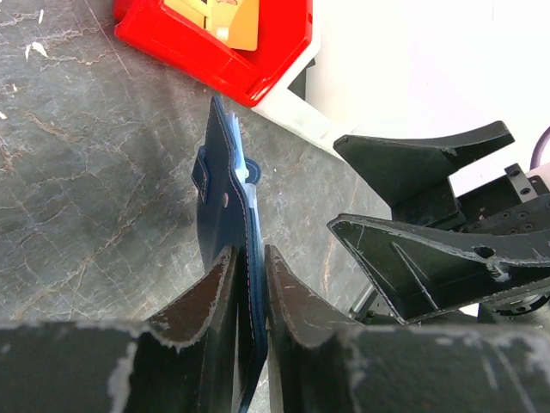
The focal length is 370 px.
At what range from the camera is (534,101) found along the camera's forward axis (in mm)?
594

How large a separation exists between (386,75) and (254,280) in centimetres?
42.7

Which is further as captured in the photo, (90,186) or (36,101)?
(90,186)

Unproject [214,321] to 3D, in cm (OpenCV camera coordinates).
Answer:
(-1.3, 2.4, 7.7)

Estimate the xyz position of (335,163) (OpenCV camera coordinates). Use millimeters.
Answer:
(77, -54, 481)

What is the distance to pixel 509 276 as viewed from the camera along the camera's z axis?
202 millimetres

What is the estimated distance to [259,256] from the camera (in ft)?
0.407

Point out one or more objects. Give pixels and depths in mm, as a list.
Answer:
- red plastic tray (229, 64): 249 mm
- dark navy-blue folding card holder (223, 185): 170 mm

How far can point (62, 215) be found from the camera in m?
0.193

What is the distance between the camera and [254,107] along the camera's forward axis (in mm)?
292

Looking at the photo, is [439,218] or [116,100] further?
[439,218]

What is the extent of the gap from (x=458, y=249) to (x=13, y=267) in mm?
226

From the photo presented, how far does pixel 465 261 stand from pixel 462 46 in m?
0.539

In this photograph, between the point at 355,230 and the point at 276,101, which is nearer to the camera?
the point at 355,230

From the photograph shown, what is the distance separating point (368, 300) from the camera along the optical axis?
53.9cm

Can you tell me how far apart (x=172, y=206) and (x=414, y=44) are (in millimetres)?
579

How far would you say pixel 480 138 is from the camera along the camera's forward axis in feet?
0.883

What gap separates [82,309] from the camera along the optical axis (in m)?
0.200
